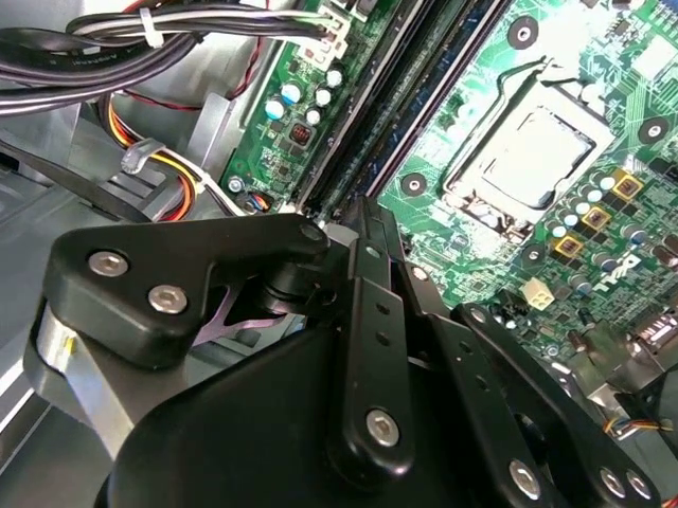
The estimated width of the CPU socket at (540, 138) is 0.05 m.
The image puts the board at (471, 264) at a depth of 0.22 m.
